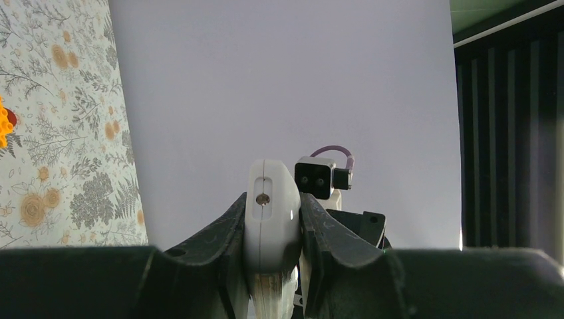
Measured from the camera, the point at (x=147, y=258) is 1.4 in away.
In this photo, of the point at (x=332, y=119) and the point at (x=30, y=136), the more distant one is the point at (x=332, y=119).
Measured point to point, the point at (x=30, y=136) and the point at (x=69, y=114) are 4.2 in apart.
In camera coordinates, the point at (x=376, y=121) has a depth of 32.8 in.
Along the camera's viewing axis, the point at (x=69, y=114) is 19.2 in out.
In camera coordinates, the point at (x=114, y=59) has a depth of 27.2 in.
The point at (x=181, y=33) has a depth from the camera of 29.7 in.
